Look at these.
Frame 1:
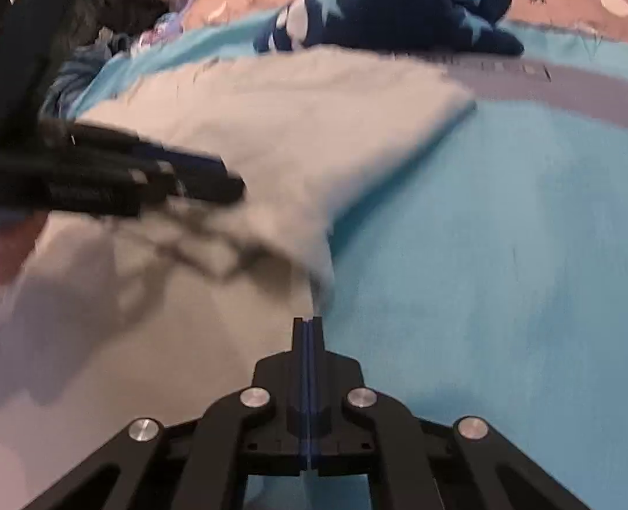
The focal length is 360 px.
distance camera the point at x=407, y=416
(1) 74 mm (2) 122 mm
1

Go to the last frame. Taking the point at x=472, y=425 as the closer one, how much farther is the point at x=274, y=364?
27 mm

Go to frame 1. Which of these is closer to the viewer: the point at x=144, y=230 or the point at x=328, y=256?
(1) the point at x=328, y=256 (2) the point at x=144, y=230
1

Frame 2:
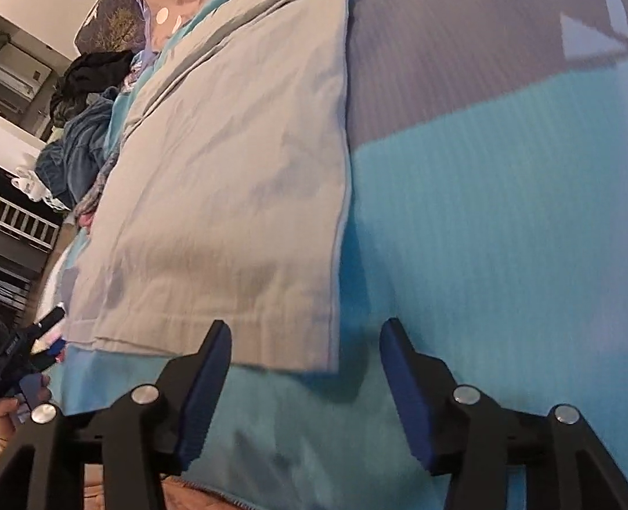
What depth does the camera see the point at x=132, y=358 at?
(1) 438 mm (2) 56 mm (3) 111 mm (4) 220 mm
4

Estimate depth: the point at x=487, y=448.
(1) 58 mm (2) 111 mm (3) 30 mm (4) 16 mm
1

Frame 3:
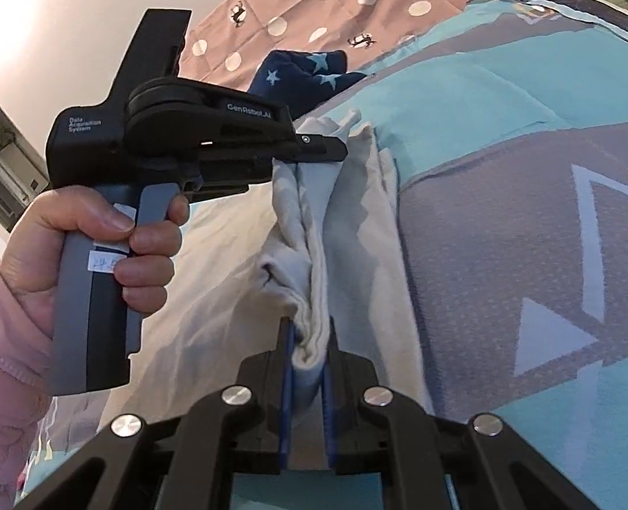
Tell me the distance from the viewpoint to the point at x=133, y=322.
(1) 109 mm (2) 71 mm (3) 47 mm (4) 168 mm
4

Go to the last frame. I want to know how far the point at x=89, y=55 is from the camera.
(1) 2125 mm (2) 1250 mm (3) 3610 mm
2

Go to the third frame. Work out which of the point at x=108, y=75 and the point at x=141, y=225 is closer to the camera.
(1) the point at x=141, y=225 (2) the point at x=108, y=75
1

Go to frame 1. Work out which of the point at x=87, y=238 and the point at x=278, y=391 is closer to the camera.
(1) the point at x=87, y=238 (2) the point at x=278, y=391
2

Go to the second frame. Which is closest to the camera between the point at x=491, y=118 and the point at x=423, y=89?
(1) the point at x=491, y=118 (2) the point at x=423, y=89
1

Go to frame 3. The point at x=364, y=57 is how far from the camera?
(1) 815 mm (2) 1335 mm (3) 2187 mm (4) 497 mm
1

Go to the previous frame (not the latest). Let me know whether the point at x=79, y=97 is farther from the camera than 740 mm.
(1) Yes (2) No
1

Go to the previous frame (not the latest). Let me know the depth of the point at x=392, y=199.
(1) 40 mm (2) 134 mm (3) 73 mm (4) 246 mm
2

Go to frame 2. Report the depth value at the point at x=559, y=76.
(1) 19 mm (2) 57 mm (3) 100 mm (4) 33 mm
3

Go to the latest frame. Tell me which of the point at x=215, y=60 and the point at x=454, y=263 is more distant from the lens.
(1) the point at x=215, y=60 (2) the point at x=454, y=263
1

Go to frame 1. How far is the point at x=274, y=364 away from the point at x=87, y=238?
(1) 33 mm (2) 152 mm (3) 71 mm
2

